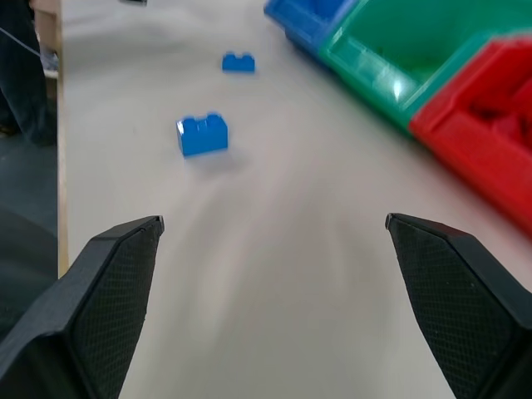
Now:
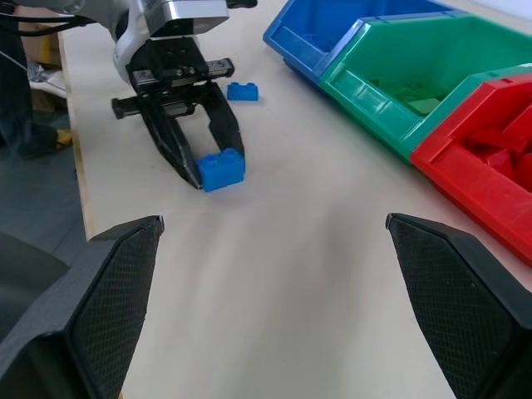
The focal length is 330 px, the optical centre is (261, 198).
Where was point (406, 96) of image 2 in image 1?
[411, 66]
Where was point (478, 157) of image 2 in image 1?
[483, 124]
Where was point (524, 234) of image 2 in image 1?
[530, 205]
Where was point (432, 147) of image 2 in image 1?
[433, 114]
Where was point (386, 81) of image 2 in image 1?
[390, 53]
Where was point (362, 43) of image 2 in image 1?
[362, 10]
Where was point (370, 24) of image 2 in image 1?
out of view
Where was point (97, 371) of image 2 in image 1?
on the gripper
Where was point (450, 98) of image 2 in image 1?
[454, 60]
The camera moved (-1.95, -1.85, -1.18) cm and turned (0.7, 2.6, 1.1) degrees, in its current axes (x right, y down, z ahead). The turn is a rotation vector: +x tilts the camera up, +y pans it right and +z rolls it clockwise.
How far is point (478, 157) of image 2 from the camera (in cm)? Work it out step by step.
Match in image 1: (483, 124)
Lens distortion: small
With the camera's turn undone = (483, 124) rotated by (-0.7, -2.6, -1.1) degrees = (460, 126)
Shift in y = 126 - 157 = -31 px
Pixels from centre = 126 - 198 = -72 px
Depth = (focal length * move down - pixels from centre * move ahead) / shift = (330 * (-1.85) - (-72) * (-1.18)) / (-31) = (-610.5 - 84.96) / (-31) = -695.46 / (-31) = 22.4 cm
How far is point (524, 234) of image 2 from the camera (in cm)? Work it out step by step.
Match in image 1: (530, 205)
Lens distortion: small
With the camera's turn undone = (530, 205) rotated by (-0.7, -2.6, -1.1) degrees = (506, 204)
Shift in y = 204 - 234 = -30 px
Pixels from centre = 204 - 198 = 6 px
Depth = (focal length * move down - pixels from centre * move ahead) / shift = (330 * (-1.85) - 6 * (-1.18)) / (-30) = (-610.5 - (-7.08)) / (-30) = -603.42 / (-30) = 20.1 cm
